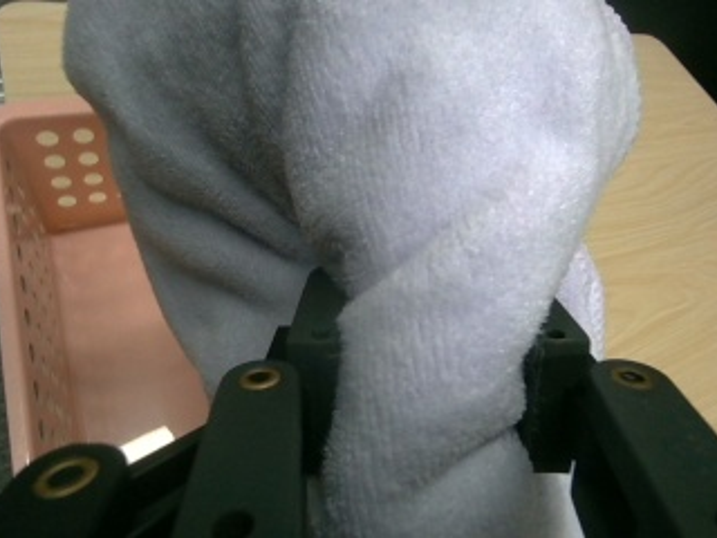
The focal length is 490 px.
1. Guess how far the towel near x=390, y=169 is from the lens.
7.2 cm
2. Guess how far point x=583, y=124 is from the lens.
7.2 cm
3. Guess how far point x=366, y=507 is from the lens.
7.4 cm
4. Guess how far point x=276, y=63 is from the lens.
7.9 cm
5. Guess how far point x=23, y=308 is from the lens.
19.4 cm
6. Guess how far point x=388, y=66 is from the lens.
7.0 cm
